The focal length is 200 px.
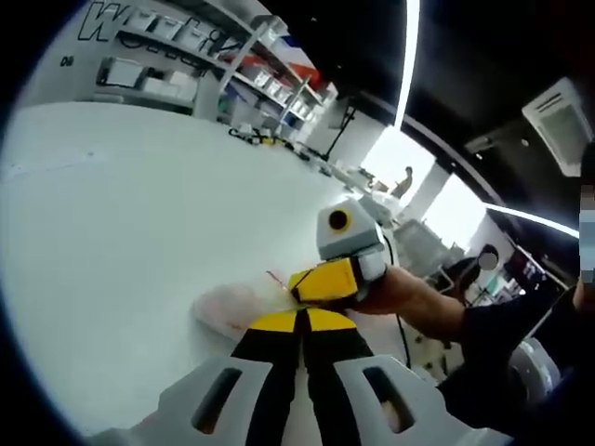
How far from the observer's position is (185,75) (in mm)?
1351

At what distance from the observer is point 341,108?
1765mm

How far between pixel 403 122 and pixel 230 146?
5.205 m

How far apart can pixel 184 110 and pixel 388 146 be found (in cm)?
490.1

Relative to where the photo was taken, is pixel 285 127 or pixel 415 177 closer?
pixel 285 127

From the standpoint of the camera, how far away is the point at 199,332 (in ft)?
0.434

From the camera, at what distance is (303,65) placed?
2.996m

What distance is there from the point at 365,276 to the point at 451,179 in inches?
232.49

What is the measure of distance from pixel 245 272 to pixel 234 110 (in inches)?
106.31

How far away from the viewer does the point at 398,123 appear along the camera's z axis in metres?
3.936

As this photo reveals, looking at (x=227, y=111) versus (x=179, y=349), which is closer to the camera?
(x=179, y=349)

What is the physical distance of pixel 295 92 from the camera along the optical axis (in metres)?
2.948

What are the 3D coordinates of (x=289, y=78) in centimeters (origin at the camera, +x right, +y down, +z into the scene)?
(-21.6, -255.2, 276.9)

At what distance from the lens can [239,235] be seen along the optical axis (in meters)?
0.282

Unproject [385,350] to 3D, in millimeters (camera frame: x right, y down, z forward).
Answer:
(121, 185, 222)

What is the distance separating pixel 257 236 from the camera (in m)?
0.308

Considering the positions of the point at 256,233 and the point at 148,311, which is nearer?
the point at 148,311
